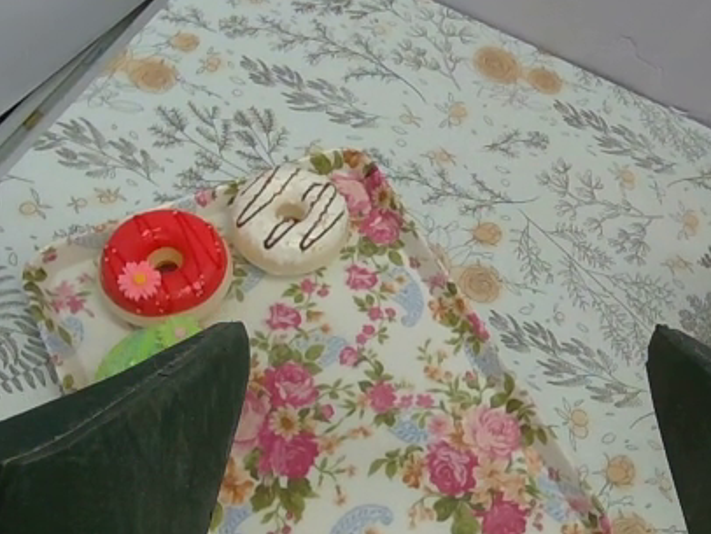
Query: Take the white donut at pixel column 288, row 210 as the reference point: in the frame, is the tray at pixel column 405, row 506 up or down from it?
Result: Down.
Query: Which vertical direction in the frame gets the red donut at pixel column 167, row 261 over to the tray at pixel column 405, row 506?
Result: Down.
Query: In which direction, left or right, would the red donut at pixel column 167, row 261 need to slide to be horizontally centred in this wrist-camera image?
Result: Right.
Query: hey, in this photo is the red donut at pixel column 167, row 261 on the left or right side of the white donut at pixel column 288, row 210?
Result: Left.
